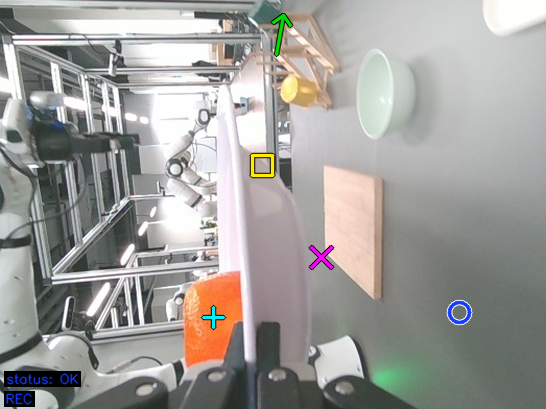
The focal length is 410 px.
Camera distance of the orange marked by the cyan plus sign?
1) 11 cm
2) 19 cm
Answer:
2) 19 cm
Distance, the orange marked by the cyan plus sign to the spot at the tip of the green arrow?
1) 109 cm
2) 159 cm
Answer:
1) 109 cm
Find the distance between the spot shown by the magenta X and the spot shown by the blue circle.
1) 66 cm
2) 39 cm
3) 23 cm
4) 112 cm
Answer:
1) 66 cm
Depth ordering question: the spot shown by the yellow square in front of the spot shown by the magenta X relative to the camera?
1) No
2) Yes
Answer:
2) Yes
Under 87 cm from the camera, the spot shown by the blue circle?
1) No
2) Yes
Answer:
2) Yes
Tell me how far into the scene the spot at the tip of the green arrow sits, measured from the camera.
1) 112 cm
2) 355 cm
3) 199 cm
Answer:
1) 112 cm
